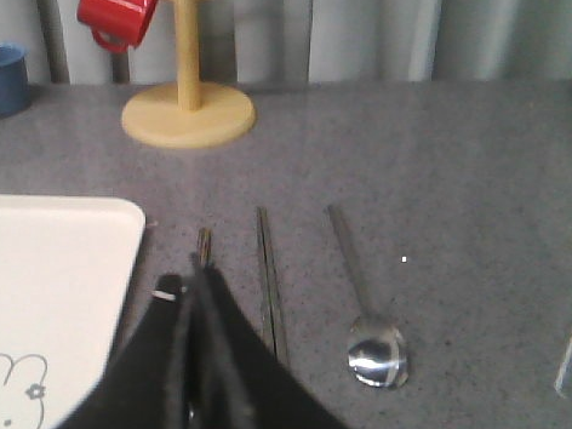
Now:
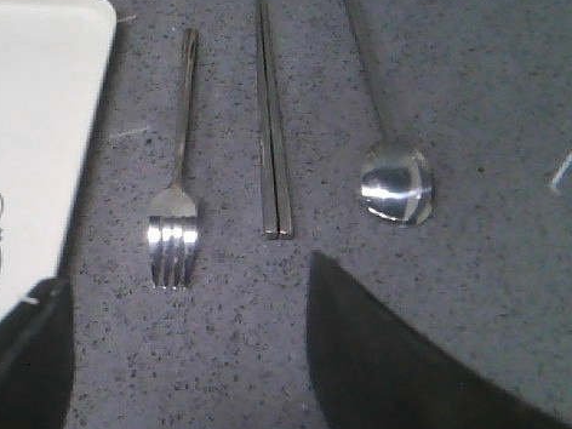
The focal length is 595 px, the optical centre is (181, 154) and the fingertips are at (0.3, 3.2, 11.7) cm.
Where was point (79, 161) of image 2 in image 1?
[112, 331]
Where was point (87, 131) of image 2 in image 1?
[119, 307]
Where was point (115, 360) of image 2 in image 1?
out of view
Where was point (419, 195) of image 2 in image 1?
[397, 364]
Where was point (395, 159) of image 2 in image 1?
[376, 334]
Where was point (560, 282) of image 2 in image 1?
out of view
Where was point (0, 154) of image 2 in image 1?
[46, 326]
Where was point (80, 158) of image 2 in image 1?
[113, 329]
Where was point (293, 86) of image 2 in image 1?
[289, 274]
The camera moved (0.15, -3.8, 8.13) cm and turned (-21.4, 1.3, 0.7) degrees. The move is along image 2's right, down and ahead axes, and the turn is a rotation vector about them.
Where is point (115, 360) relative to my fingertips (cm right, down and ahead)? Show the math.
Same point in image 1: out of view, so can't triangulate
Estimated depth ≈ 26.2 cm
Right of the camera = (x - centre x) · depth / focal length = (115 - 181) · 26.2 / 595 = -2.9 cm
Down from the camera = (y - centre y) · depth / focal length = (360 - 154) · 26.2 / 595 = 9.1 cm
Offset = (right, down, depth) - fingertips = (-2.9, 9.1, 26.2) - (0.3, 3.2, 11.7) = (-3.2, 5.9, 14.5) cm
Between the fingers? no
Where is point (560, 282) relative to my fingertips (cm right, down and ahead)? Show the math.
Same point in image 1: out of view, so can't triangulate
Estimated depth ≈ 27.5 cm
Right of the camera ≈ 17.3 cm
Down from the camera ≈ 5.9 cm
Offset = (right, down, depth) - fingertips = (17.3, 5.9, 27.5) - (0.3, 3.2, 11.7) = (17.0, 2.7, 15.8) cm
Between the fingers? no
